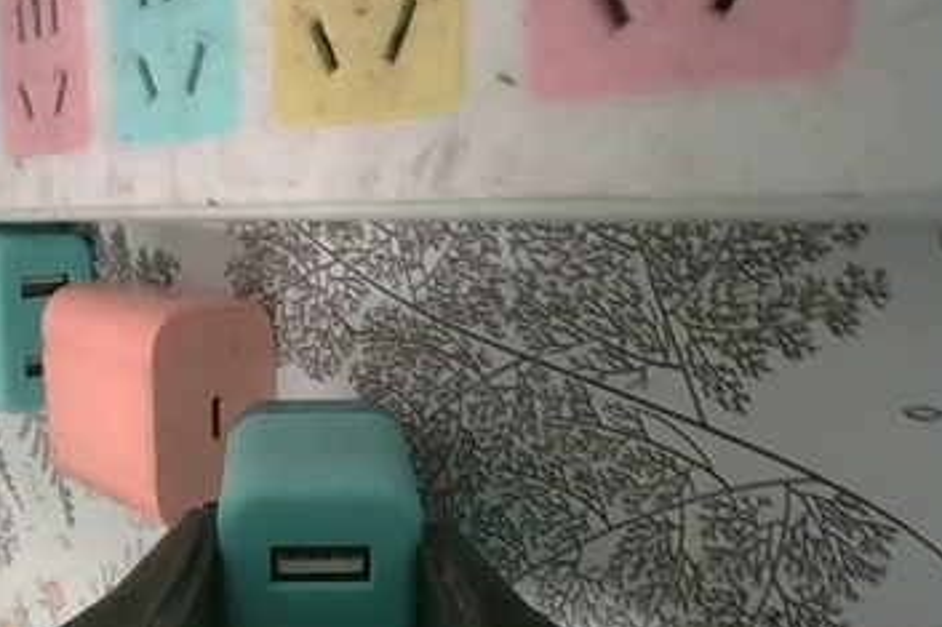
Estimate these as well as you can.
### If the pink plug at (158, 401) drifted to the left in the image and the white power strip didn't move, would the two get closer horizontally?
no

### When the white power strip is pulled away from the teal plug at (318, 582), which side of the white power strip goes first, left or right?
right

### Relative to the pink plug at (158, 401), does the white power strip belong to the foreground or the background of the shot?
the foreground

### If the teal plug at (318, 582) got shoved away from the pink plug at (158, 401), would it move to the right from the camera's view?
yes

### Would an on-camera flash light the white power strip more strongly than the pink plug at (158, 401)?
yes

